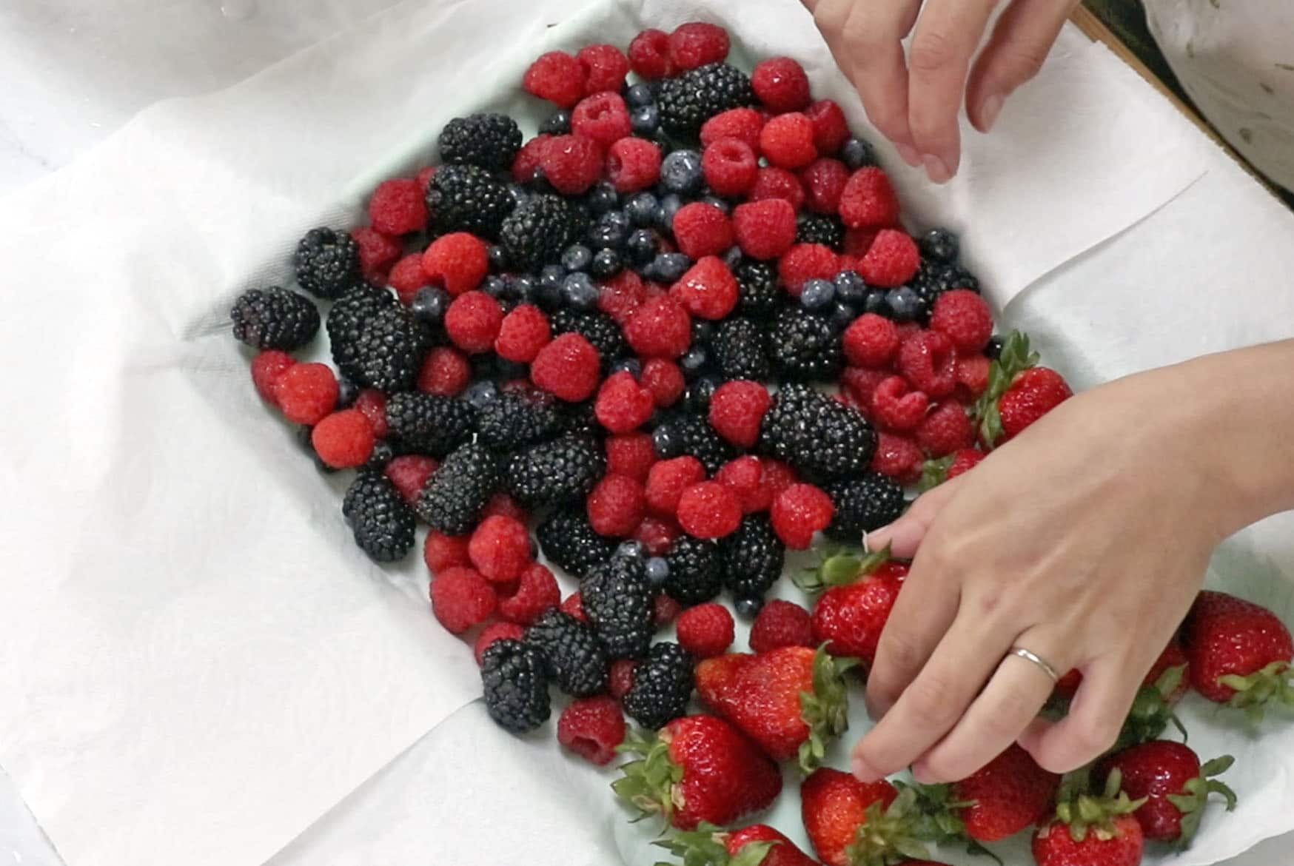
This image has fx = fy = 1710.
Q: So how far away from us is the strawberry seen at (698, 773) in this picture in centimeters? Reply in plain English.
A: From the lens, the strawberry seen at (698, 773) is about 50.9 centimetres away.
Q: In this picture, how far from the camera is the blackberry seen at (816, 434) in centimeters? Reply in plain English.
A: The z-distance from the camera to the blackberry seen at (816, 434) is 55.0 centimetres.
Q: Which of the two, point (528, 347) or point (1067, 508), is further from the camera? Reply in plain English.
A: Depth comparison of point (528, 347) and point (1067, 508): the farther is point (528, 347).
